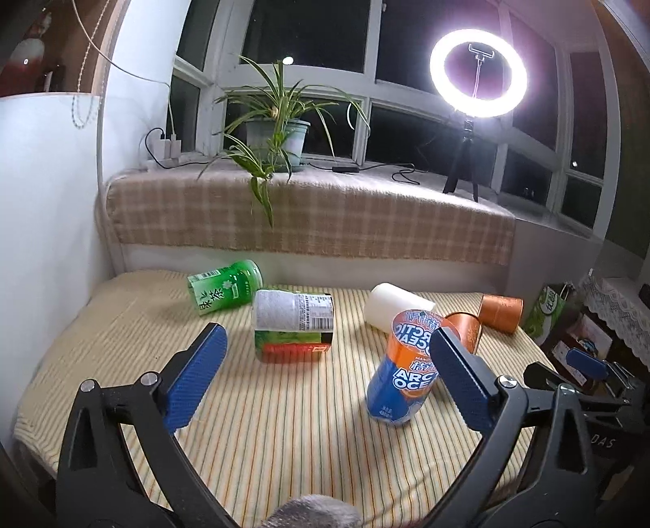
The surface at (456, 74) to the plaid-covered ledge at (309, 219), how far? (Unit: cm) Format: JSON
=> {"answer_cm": 53.0}
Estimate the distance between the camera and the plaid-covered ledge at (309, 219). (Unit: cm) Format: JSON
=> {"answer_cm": 43.8}
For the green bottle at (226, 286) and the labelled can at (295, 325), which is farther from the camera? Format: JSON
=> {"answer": "green bottle"}
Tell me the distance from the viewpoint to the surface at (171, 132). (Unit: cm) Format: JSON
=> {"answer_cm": 63.4}
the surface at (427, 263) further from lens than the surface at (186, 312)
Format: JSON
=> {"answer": true}
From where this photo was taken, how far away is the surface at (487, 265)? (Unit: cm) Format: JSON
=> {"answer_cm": 52.9}
